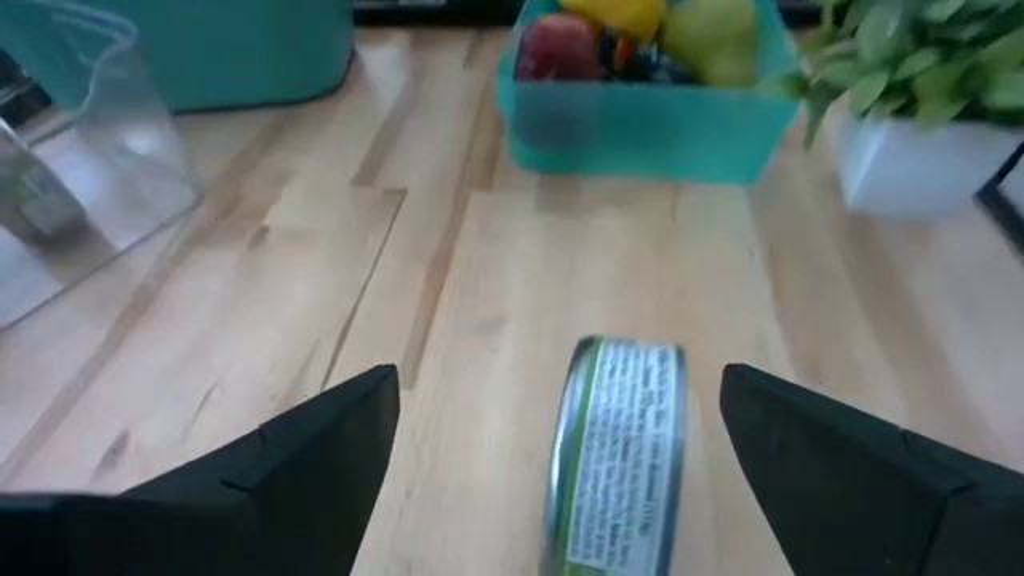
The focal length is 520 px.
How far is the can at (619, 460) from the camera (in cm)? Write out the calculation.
Actual size: about 3.4 cm
Edges: (553, 453), (680, 467)
Apparent size = sqrt((680 - 553)^2 + (467 - 453)^2) = 128 px
Depth = focal length * actual size / apparent size = 520 * 3.4 / 128 = 13.8 cm
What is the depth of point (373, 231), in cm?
32.4
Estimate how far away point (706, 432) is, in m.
0.223
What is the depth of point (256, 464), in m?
0.063
